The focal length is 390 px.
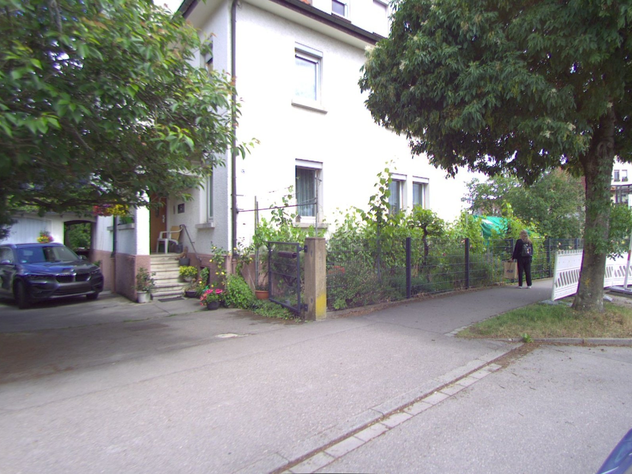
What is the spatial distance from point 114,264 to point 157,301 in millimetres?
3326

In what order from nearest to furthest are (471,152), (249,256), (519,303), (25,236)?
(519,303) < (471,152) < (249,256) < (25,236)

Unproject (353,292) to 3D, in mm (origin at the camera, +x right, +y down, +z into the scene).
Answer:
(702, 985, 7205)

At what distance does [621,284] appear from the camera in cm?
1094

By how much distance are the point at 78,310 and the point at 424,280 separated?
8266mm

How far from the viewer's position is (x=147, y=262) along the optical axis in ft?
34.2

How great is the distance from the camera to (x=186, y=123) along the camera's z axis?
4.13m

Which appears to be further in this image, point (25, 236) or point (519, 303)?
point (25, 236)

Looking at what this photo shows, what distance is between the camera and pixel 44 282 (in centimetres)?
978

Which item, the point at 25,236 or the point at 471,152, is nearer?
the point at 471,152

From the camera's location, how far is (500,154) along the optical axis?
30.2 ft

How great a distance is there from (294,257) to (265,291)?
2.28 metres

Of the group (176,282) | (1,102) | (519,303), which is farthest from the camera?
(176,282)

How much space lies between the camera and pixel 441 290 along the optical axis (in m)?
9.56

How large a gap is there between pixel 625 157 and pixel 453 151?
372 cm

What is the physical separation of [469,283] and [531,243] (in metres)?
4.14

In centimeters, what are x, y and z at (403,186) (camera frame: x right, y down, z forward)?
(308, -170, 1367)

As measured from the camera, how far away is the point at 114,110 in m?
3.58

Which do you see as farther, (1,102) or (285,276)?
(285,276)

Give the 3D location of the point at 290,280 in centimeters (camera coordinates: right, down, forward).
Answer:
(-58, 94, 887)

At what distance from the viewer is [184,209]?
12.2m

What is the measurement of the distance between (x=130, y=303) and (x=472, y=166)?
29.9ft

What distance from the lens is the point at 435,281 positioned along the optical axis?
10.3 m
